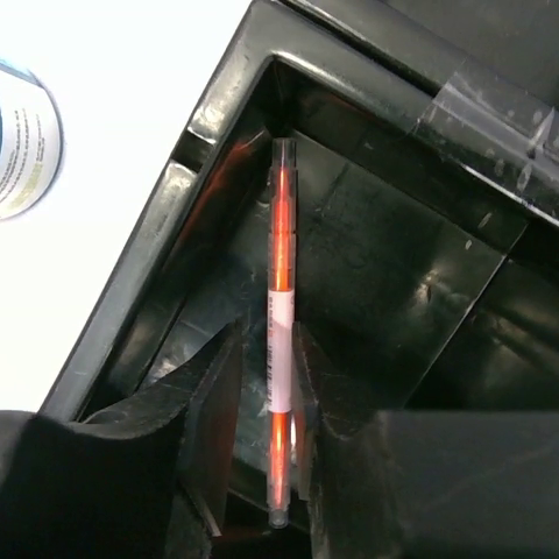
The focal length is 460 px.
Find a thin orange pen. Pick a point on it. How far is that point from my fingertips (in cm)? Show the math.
Where the fingertips would meet: at (264, 335), depth ≈ 14.9 cm
Thin orange pen: at (284, 177), depth ≈ 15.6 cm
Forward = object depth - fingertip depth = 15.6 - 14.9 = 0.7 cm
Right of the fingertips ≈ 0.7 cm
Down from the fingertips ≈ -5.3 cm
Total distance = √(forward² + right² + down²) = √(0.7² + 0.7² + (-5.3)²) = 5.4 cm
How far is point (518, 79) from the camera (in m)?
0.165
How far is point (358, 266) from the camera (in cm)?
17.6
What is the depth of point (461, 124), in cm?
9.5
